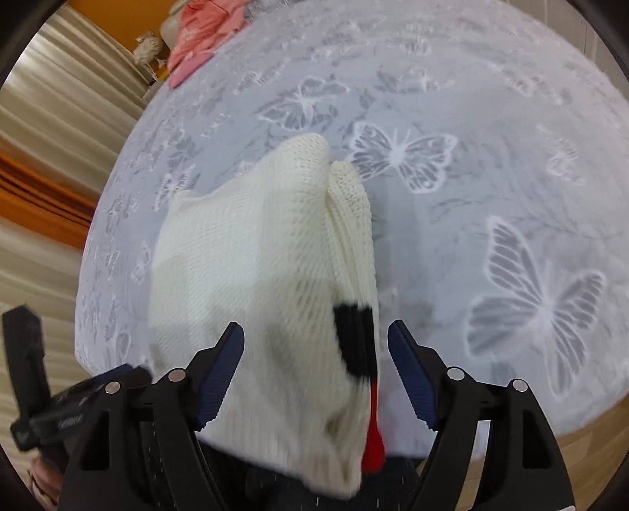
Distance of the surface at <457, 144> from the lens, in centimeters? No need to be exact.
18cm.

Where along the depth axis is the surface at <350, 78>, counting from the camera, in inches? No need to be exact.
11in.

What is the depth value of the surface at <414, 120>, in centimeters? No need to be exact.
21cm.

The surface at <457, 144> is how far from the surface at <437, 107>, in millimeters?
61mm.

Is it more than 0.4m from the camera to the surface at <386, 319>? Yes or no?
No.

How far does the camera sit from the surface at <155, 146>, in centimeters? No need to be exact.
51cm.

